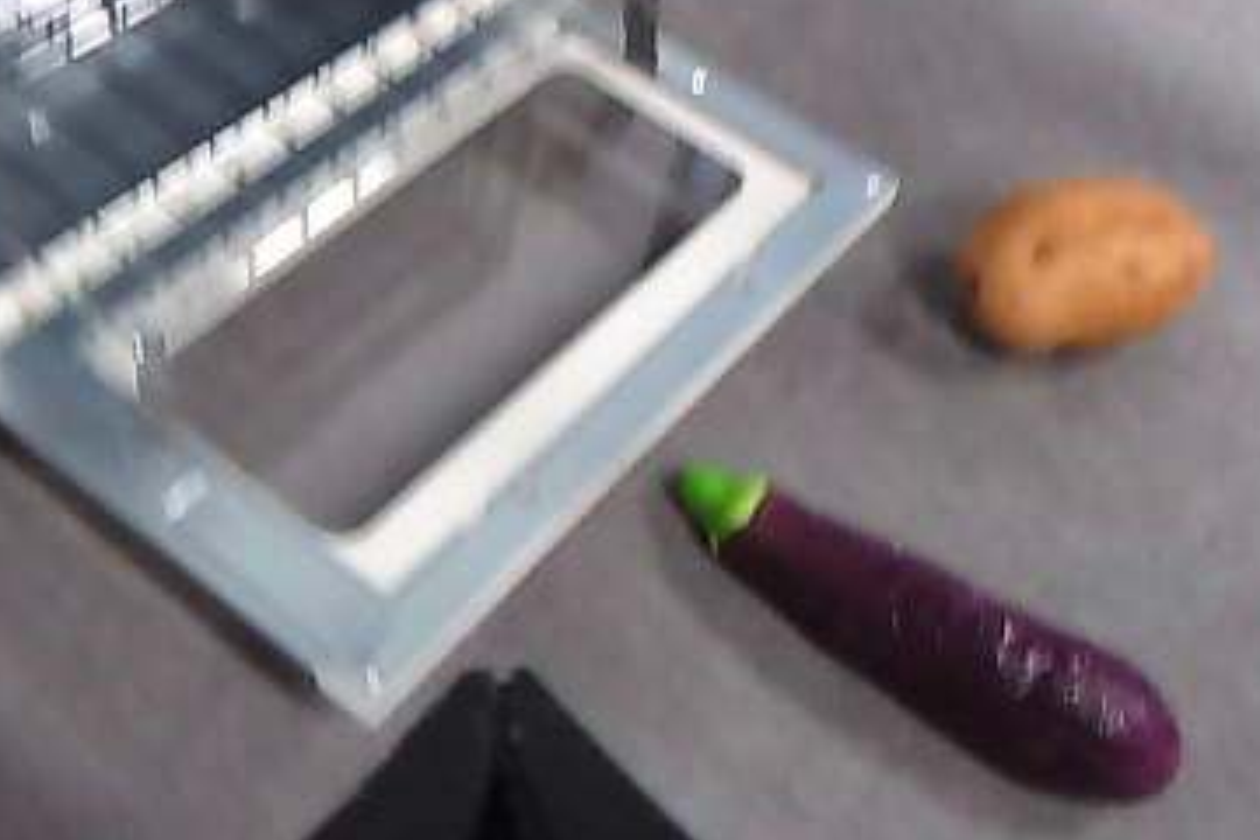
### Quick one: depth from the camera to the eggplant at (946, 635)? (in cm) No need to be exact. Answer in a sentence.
In camera coordinates, the eggplant at (946, 635) has a depth of 48 cm.

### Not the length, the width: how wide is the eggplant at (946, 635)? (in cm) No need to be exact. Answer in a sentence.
The span of the eggplant at (946, 635) from edge to edge is 4 cm.

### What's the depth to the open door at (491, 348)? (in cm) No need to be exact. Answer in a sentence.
In camera coordinates, the open door at (491, 348) has a depth of 56 cm.

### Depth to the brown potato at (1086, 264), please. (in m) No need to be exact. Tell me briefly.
The brown potato at (1086, 264) sits 0.56 m from the camera.

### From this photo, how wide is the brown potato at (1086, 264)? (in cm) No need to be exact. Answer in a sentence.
The real width of the brown potato at (1086, 264) is roughly 6 cm.

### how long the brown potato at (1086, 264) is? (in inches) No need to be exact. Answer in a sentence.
The longest measurement of the brown potato at (1086, 264) is around 4 in.

